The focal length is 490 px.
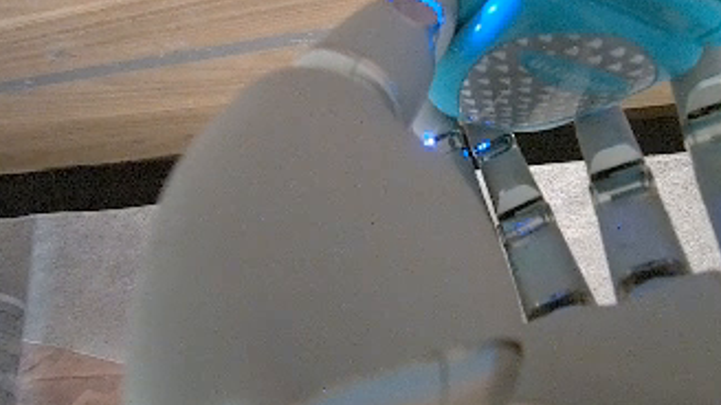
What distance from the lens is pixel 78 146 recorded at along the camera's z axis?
69.1 centimetres

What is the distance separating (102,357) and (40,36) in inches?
16.20

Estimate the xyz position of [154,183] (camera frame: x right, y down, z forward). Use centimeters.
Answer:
(-28.0, -2.6, 73.8)

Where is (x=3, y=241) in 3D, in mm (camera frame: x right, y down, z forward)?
(-490, 47, 774)

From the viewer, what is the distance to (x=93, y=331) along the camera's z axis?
2.268ft

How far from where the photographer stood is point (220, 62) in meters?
0.425

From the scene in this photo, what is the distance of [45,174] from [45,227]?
0.386 feet

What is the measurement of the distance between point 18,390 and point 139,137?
0.355m

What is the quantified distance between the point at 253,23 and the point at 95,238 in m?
0.470

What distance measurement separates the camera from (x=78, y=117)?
58.3 cm

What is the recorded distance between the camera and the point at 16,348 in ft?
2.417

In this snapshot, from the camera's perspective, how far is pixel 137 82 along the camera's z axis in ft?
1.564

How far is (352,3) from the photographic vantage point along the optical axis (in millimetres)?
325

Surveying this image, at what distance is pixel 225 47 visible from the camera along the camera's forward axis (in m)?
0.401

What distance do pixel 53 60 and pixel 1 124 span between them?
23.7 cm

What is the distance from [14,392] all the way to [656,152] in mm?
848

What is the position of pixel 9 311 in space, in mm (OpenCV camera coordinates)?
(-464, 133, 750)

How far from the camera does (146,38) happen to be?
0.394 metres
